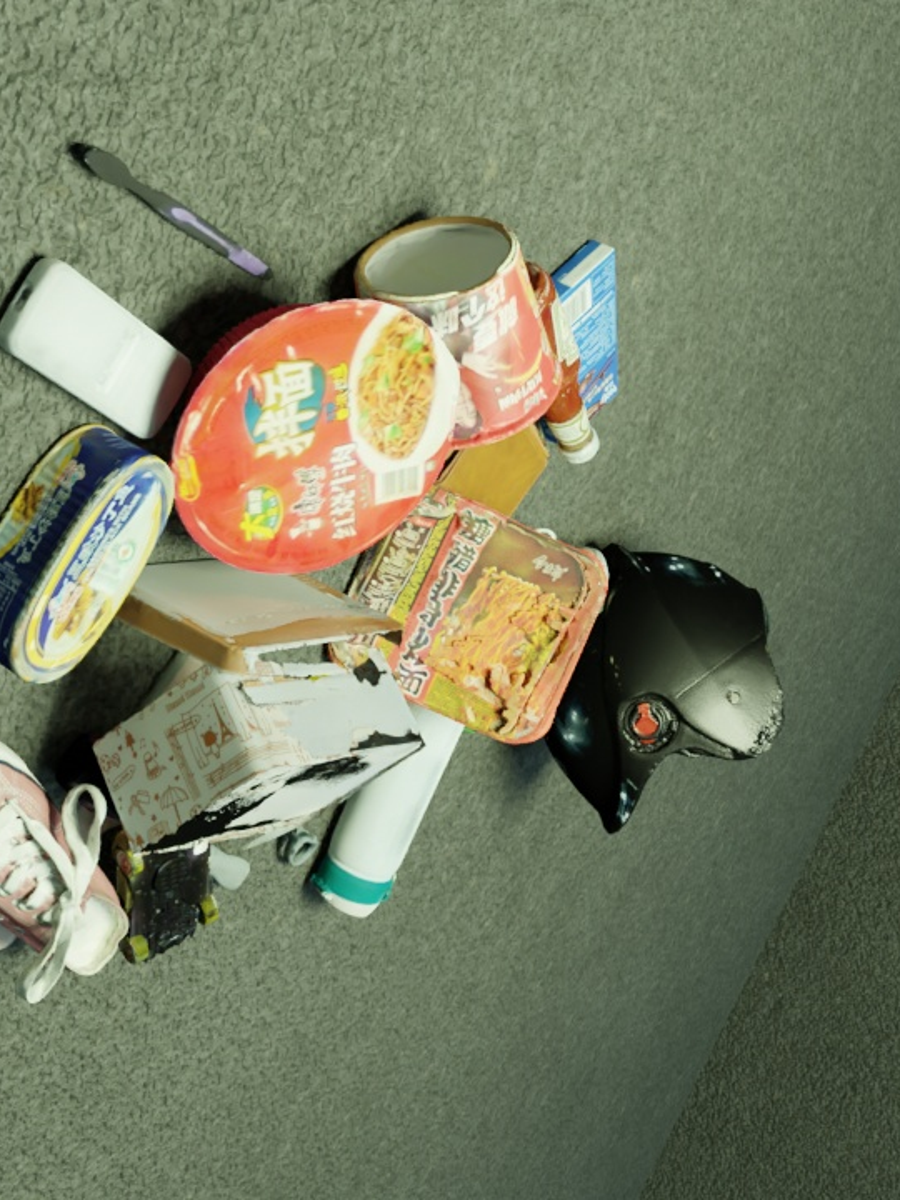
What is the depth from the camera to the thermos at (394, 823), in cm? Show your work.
Edge pixels: (433, 712), (337, 910)
Actual size across the view ≈ 19.0 cm
Size in pixels = √((433 − 337)² + (910 − 712)²) = 220 px
Focal length ≈ 1530 px
Distance from the camera = focal length × actual size ÷ size in pixels = 1530 × 19.0 ÷ 220 = 132.1 cm
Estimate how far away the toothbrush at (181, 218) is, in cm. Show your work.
Edge pixels: (72, 144), (269, 275)
Actual size across the view ≈ 13.3 cm
Size in pixels = √((269 − 72)² + (275 − 144)²) = 237 px
Distance from the camera = focal length × actual size ÷ size in pixels = 1530 × 13.3 ÷ 237 = 85.9 cm
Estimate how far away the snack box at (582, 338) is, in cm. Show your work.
Edge pixels: (588, 240), (579, 463)
Actual size across the view ≈ 18.6 cm
Size in pixels = √((588 − 579)² + (463 − 240)²) = 223 px
Distance from the camera = focal length × actual size ÷ size in pixels = 1530 × 18.6 ÷ 223 = 127.6 cm
